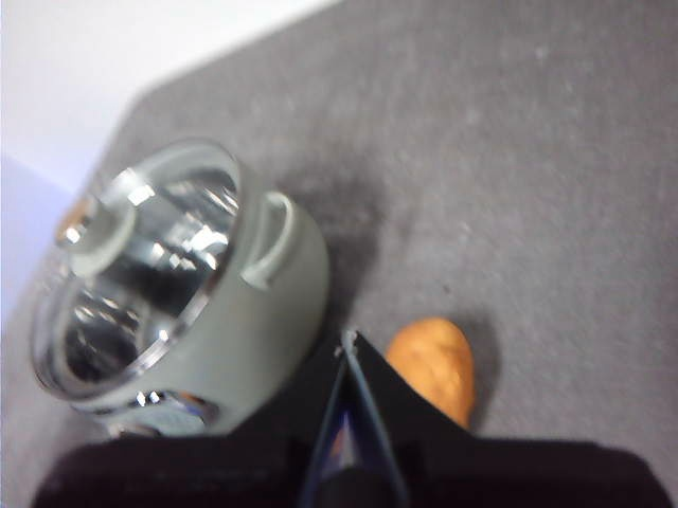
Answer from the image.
To get farther from the potato at (434, 365), which way should the gripper slide sideways in the camera's view, right or left? Answer: Left
Which border of the frame, left or right, lies nearest the pot at (202, 307)? Answer: Left
